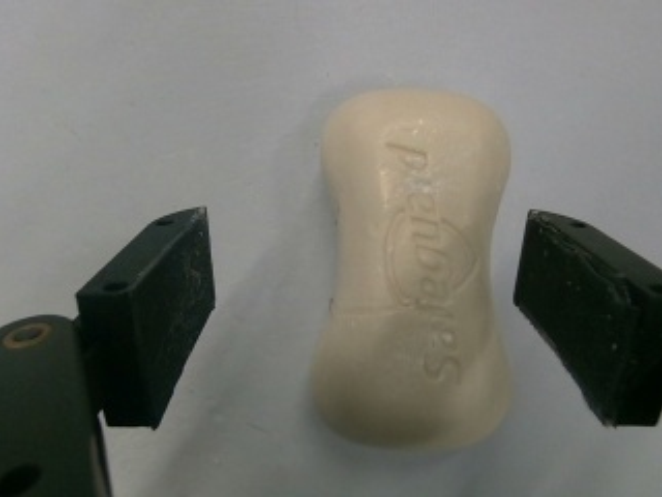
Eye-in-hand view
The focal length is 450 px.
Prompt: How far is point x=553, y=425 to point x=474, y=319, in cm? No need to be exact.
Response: ~6 centimeters.

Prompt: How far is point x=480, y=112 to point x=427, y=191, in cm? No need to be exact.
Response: ~3 centimeters.

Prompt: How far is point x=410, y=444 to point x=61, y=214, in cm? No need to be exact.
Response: ~12 centimeters.

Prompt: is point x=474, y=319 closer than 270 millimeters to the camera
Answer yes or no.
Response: Yes.

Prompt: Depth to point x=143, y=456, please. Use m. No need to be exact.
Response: ~0.13 meters.

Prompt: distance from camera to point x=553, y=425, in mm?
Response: ~135 millimeters.

